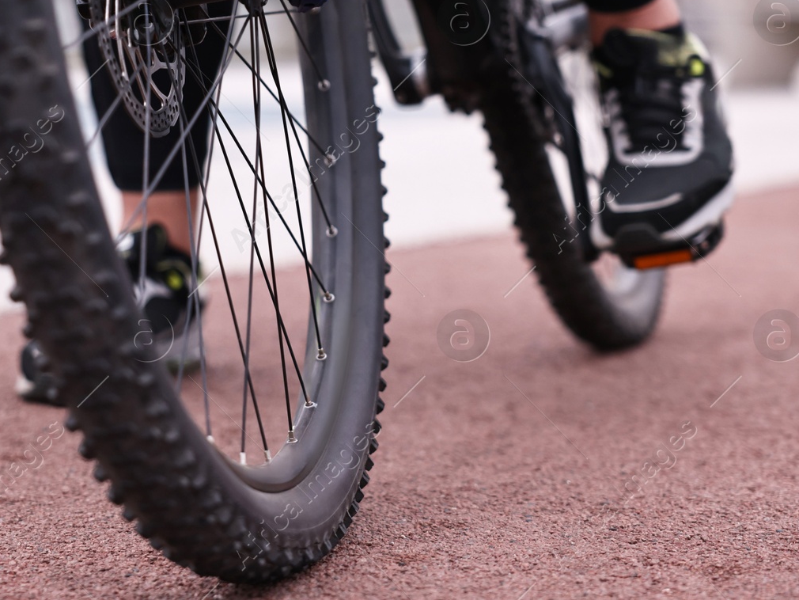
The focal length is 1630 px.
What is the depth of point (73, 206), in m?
0.872
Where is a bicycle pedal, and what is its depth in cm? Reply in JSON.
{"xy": [675, 251], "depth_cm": 134.4}
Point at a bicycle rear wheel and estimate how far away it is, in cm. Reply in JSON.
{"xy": [558, 153], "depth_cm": 155.1}
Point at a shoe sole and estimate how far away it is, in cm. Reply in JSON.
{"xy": [672, 238], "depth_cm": 132.4}
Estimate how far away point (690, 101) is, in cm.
135.8
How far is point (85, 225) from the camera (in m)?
0.875
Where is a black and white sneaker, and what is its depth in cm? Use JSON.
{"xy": [660, 150], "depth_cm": 135.0}
